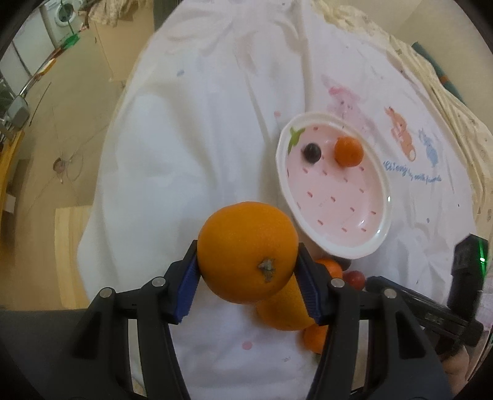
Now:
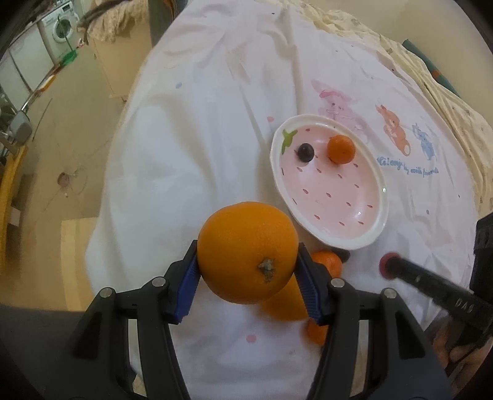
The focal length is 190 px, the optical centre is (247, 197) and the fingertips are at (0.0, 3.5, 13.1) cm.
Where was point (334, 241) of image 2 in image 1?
[335, 249]
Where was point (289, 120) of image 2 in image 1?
[297, 117]
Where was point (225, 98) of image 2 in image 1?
[230, 89]
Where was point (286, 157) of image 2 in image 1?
[292, 156]
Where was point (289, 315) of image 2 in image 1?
[285, 324]
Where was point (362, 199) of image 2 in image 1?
[366, 205]
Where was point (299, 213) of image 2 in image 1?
[302, 218]
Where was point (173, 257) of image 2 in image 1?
[169, 257]
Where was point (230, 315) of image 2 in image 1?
[226, 321]
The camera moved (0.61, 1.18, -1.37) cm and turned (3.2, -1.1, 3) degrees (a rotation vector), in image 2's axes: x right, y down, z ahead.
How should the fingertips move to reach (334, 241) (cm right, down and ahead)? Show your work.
Same point in image 1: (335, 249)
Lens distortion: too large to triangulate
Depth ≈ 18.6 cm
Right of the camera ≈ 9.3 cm
Down from the camera ≈ 4.7 cm
Offset = (right, down, depth) − fingertips = (9.3, 4.7, 18.6) − (0.0, 3.5, 13.1) = (9.3, 1.2, 5.5) cm
Between the fingers? no
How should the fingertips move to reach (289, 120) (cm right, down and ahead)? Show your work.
Same point in image 1: (297, 117)
Lens distortion: small
Corrected for the turn = (297, 117) rotated by (-3.2, 1.1, -3) degrees = (296, 126)
Parallax in x = 296 − 289 = 7 px, too small to triangulate
Depth ≈ 23.7 cm
Right of the camera ≈ 5.6 cm
Down from the camera ≈ -10.5 cm
Offset = (right, down, depth) − fingertips = (5.6, -10.5, 23.7) − (0.0, 3.5, 13.1) = (5.6, -14.0, 10.6) cm
Between the fingers? no
